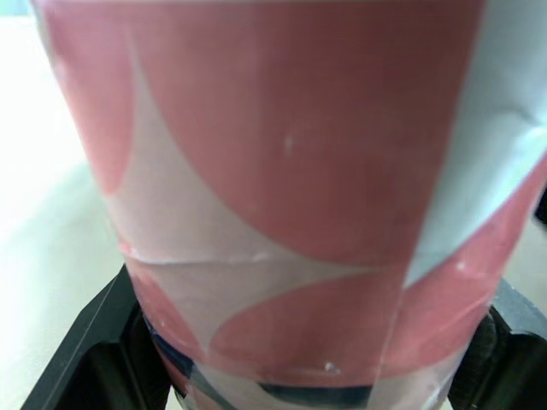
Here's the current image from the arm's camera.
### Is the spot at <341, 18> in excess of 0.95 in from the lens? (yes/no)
yes

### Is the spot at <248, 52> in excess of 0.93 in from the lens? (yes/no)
yes

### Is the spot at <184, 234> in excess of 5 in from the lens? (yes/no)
no

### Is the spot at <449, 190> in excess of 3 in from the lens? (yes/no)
no

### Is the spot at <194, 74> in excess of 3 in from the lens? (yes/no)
no

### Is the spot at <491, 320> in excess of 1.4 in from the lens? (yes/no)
yes

